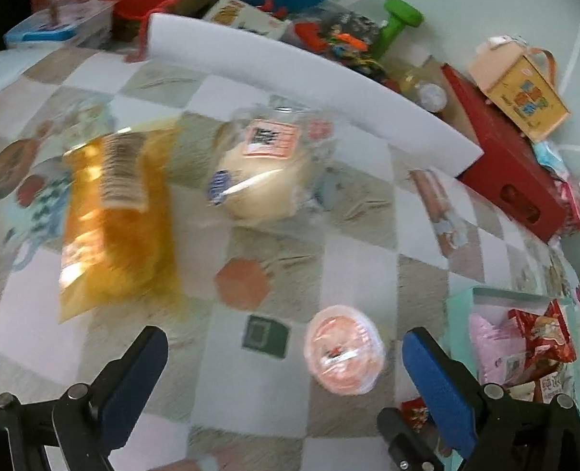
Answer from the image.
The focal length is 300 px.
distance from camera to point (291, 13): 379 mm.
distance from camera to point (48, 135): 152 mm.
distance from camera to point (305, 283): 178 mm.
